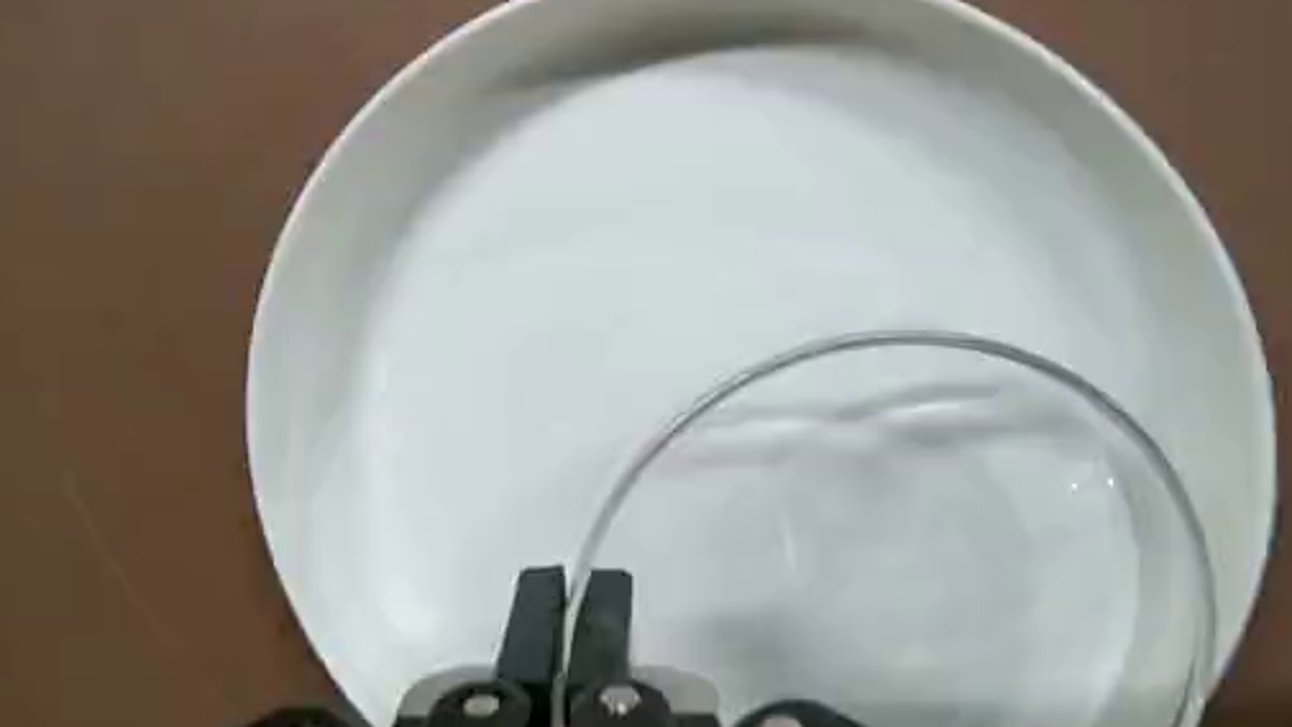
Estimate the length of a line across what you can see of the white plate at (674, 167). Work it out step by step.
Real size: about 17.6 cm
Edge pixels: (253, 359), (1240, 284)
Size in the image = sqrt((1240 - 253)^2 + (359 - 284)^2) = 990 px
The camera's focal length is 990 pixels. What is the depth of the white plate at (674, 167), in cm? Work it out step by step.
Depth = focal length * real size / size in the image = 990 * 17.6 / 990 = 17.6 cm
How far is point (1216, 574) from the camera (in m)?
0.169
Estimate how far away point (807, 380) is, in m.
0.189
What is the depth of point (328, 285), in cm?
19.7
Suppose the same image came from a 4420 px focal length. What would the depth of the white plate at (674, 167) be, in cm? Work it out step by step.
Depth = focal length * real size / size in the image = 4420 * 17.6 / 990 = 78.6 cm
